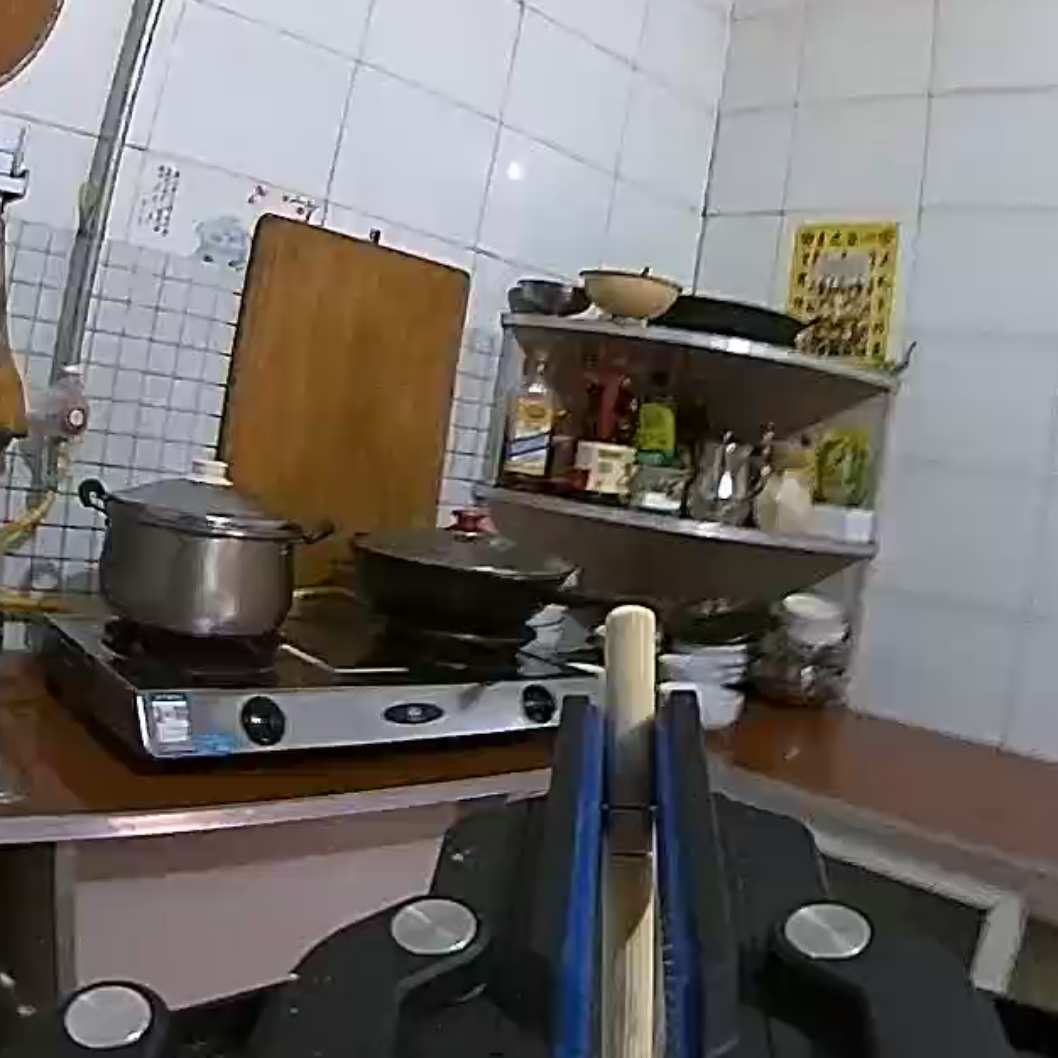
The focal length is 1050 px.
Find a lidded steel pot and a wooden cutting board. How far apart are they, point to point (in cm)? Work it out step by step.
Lidded steel pot: pixel (198, 563), depth ≈ 111.4 cm
Wooden cutting board: pixel (342, 377), depth ≈ 165.2 cm
Offset in the image plane ≈ 25.8 cm
Depth offset = 165.2 − 111.4 = 53.8 cm
Straight-line distance = √(offset in the image plane² + depth offset²) = √(25.8² + 53.8²) = 59.7 cm
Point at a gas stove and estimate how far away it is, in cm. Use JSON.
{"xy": [320, 707], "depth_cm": 111.9}
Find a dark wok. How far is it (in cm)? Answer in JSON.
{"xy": [463, 572], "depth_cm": 137.5}
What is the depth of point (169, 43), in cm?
136.1
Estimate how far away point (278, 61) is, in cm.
150.5
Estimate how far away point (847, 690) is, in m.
1.972
